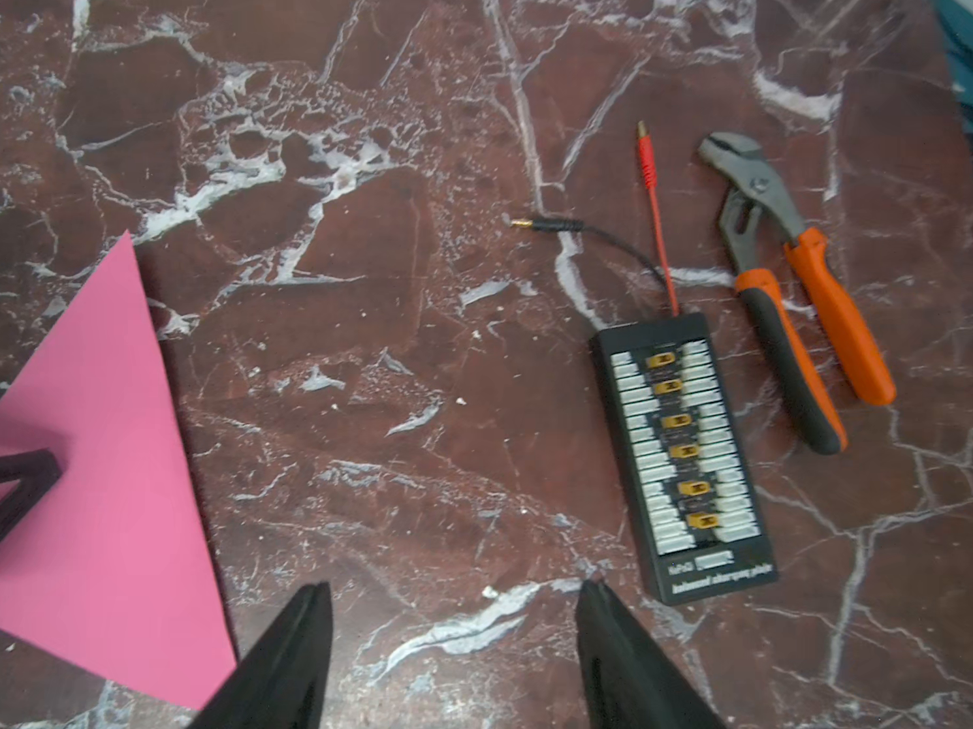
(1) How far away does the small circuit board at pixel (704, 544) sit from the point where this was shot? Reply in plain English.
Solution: 9.5 in or so.
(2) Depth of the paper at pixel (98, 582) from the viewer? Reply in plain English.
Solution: It's about 9.4 in away.
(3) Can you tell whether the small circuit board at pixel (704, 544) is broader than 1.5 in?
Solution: yes
